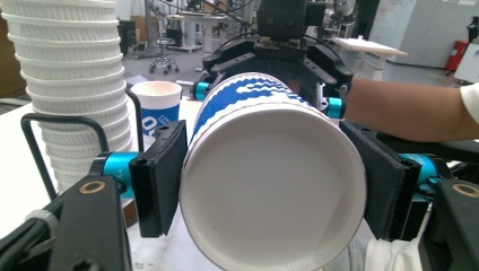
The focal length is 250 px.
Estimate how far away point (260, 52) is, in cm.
22.3
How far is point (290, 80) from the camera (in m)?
0.221
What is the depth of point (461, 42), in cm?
401.4
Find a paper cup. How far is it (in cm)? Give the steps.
Position in the image: (273, 190)
Edges: (182, 171), (364, 171)
Apparent size = 364 - 182 = 182 px
Physical size ~ 5.6 cm
Depth = focal length * physical size / apparent size = 250 * 5.6 / 182 = 7.7 cm
